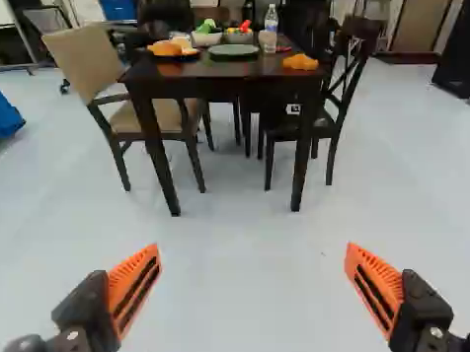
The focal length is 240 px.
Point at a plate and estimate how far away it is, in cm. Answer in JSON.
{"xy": [227, 50], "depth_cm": 111.0}
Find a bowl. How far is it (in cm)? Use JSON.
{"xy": [200, 39], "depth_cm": 121.7}
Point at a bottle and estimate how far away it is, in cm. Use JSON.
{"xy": [271, 23], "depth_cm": 107.2}
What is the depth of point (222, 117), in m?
2.289
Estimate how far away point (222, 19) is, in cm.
166.7
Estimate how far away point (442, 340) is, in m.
0.102
